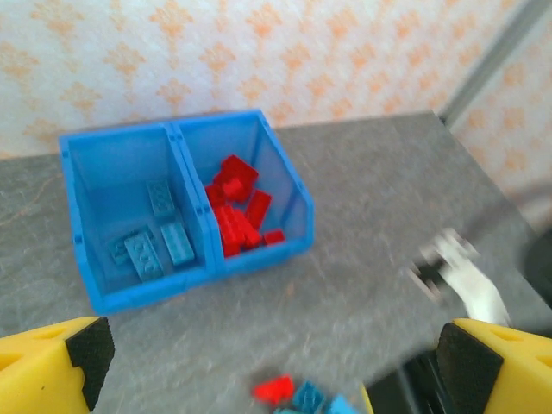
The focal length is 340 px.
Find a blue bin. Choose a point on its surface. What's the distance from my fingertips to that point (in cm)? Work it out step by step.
Where the fingertips would meet: pixel (276, 333), depth ≈ 9.4 cm
Blue bin: pixel (195, 277), depth ≈ 44.3 cm
Ahead = object depth − fingertip depth = 44.3 − 9.4 = 34.9 cm
Right of the fingertips ≈ -10.1 cm
Down from the fingertips ≈ 5.6 cm
Straight-line distance = √(ahead² + right² + down²) = √(34.9² + (-10.1)² + 5.6²) = 36.8 cm
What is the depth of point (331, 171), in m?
0.683
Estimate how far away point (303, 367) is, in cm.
45.8
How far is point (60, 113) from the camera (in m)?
0.538
